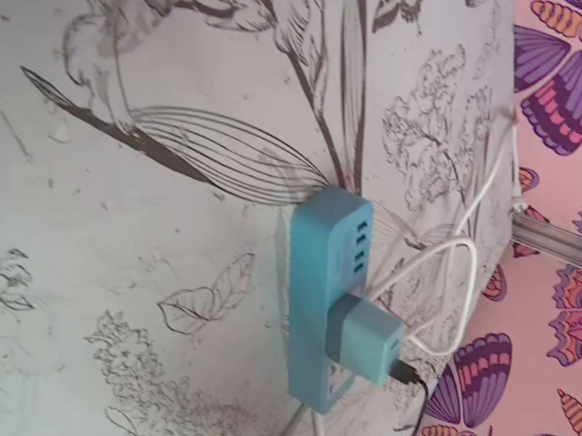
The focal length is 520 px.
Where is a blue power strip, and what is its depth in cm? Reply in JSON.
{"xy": [335, 217], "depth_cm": 31.4}
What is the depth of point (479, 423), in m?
0.794
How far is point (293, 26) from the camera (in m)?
0.264
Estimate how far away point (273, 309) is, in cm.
33.9
